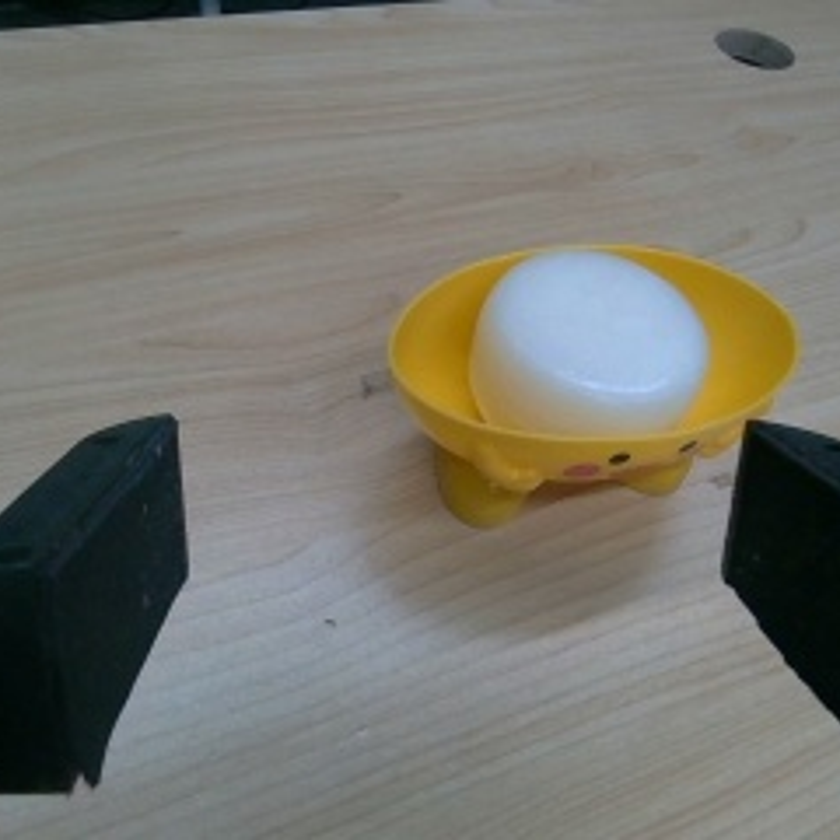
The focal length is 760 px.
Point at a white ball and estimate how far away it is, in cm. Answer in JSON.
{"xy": [589, 334], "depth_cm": 20.6}
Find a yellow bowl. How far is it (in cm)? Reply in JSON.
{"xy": [498, 463], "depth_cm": 20.5}
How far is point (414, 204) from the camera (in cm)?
33.8
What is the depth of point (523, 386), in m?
0.206
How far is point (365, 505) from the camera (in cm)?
24.2
